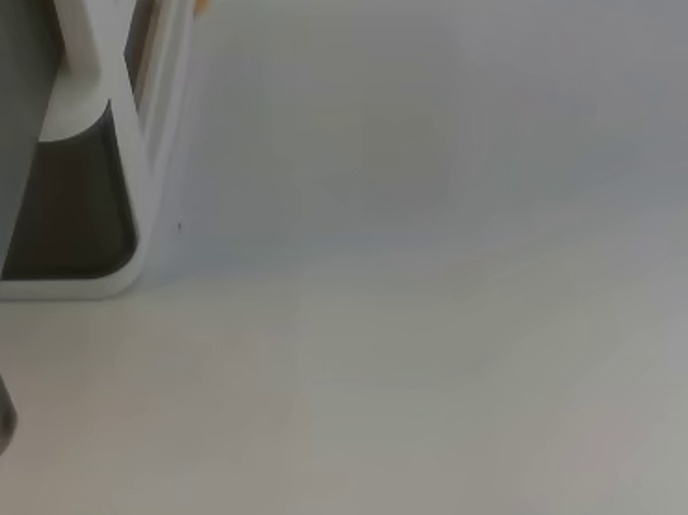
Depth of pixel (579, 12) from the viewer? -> Somewhere near 59.0 centimetres.
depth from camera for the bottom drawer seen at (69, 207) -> Looks like 43.5 centimetres.
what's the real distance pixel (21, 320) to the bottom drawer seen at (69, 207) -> Approximately 5.8 centimetres.
